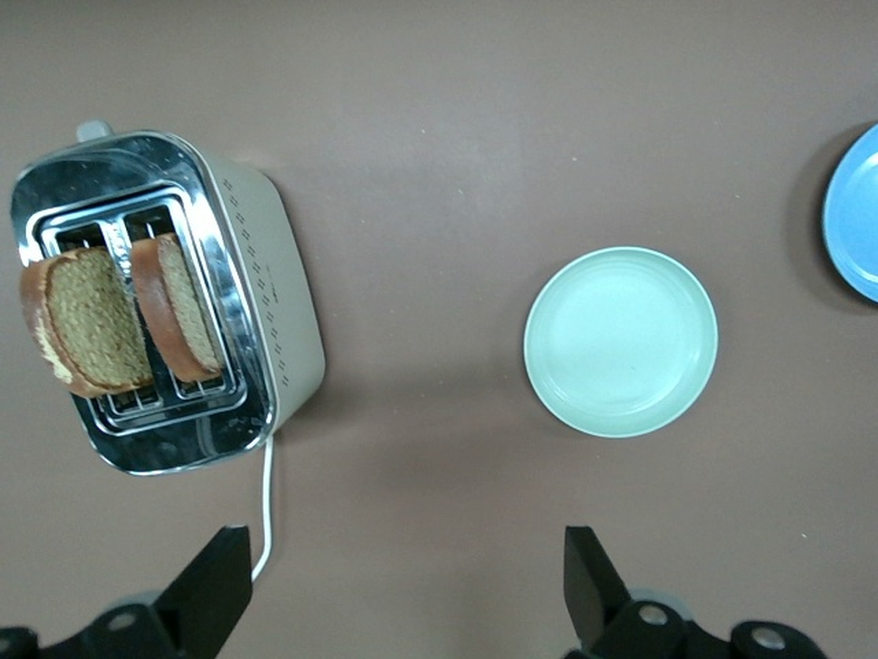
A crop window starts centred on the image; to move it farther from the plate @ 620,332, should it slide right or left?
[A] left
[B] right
[A]
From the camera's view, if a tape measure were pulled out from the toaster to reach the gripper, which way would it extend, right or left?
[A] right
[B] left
[A]
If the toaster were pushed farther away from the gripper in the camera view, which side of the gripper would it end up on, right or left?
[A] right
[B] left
[B]
